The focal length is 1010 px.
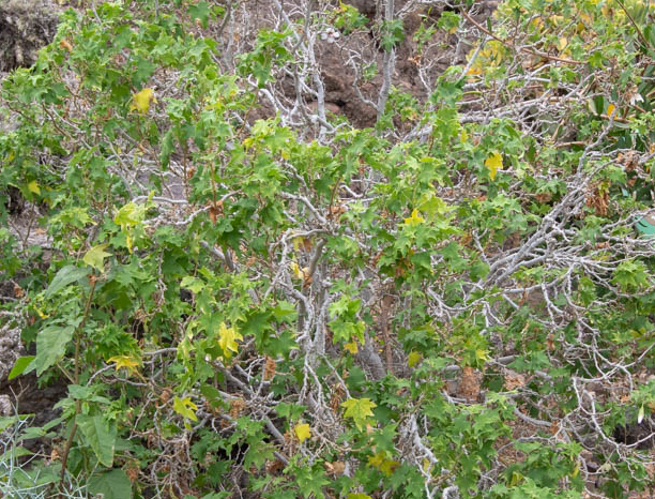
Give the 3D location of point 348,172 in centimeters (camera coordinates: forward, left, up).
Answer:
(256, -5, 19)

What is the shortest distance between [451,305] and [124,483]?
1126 millimetres

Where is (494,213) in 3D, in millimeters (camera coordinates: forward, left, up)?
(2902, -477, 101)

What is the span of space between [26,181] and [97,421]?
113cm

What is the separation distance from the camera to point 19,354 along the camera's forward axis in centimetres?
348

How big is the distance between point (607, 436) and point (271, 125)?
142cm

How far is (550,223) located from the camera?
3.42 meters

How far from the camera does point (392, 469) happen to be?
2733 millimetres

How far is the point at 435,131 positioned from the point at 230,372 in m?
0.95

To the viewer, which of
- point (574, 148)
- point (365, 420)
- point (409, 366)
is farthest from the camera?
point (574, 148)

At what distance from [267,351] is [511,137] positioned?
3.36 feet

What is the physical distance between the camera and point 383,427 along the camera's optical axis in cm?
264

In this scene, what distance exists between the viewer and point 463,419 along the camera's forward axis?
256cm

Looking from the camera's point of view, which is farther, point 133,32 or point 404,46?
point 404,46

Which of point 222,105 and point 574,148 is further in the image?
point 574,148

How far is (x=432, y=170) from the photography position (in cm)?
246

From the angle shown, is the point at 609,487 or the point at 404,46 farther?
the point at 404,46

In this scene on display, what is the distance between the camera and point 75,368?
2.70 metres

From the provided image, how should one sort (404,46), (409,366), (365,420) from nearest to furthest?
(365,420) → (409,366) → (404,46)

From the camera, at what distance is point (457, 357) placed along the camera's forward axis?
276cm

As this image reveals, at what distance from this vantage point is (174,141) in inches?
105

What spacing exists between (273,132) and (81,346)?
2.69 ft

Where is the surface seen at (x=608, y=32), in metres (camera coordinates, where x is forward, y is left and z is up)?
(3.59, -0.98, 0.75)
